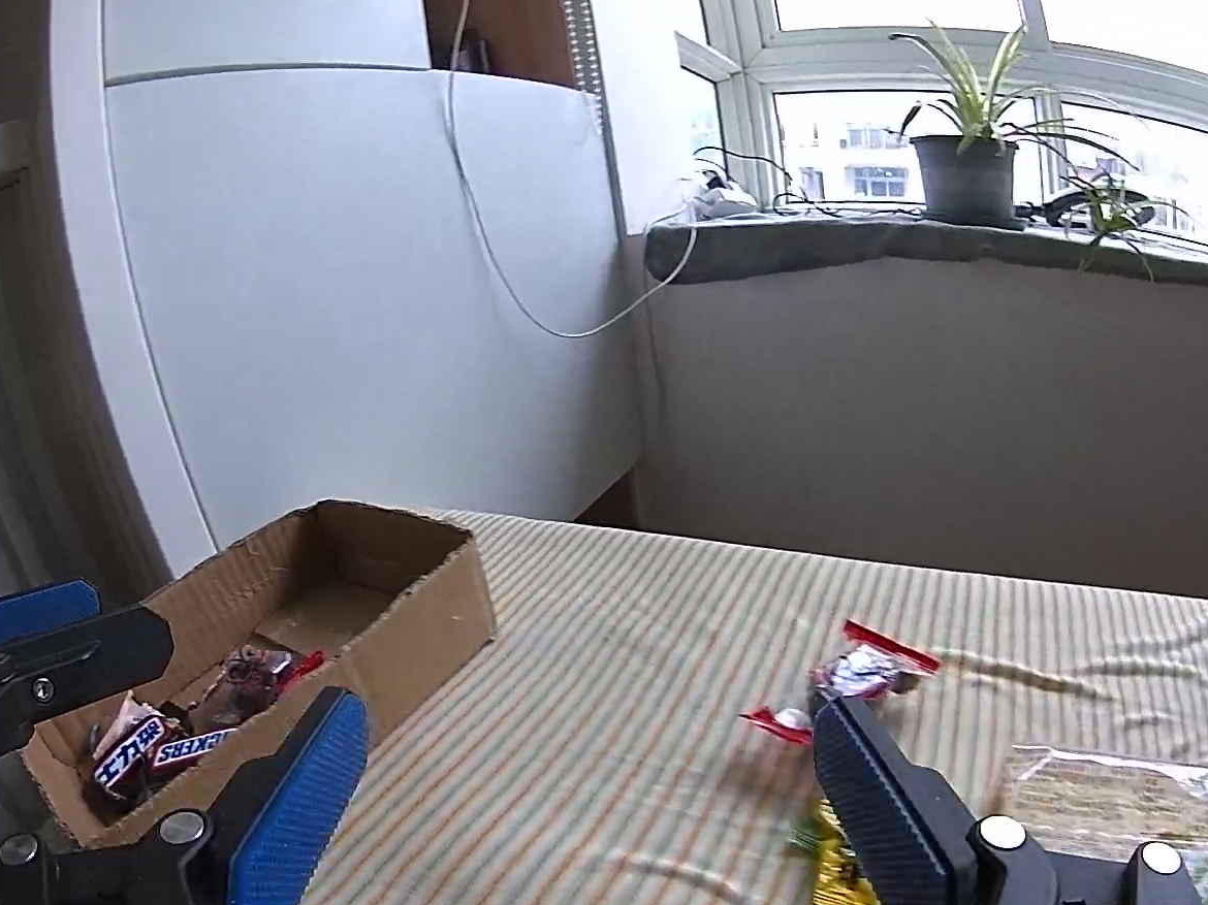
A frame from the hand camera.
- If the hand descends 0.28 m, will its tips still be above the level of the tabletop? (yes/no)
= No
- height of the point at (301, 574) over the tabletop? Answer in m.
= 0.020
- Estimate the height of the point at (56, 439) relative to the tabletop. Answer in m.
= 0.160
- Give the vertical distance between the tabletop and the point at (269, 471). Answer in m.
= 0.089
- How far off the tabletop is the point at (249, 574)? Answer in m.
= 0.039
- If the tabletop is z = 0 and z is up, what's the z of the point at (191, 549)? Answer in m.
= 0.072
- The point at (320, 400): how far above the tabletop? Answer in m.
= 0.119
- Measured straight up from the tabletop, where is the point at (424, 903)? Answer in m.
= 0.000
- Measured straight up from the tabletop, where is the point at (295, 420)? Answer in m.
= 0.114
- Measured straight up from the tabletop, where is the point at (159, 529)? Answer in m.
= 0.094
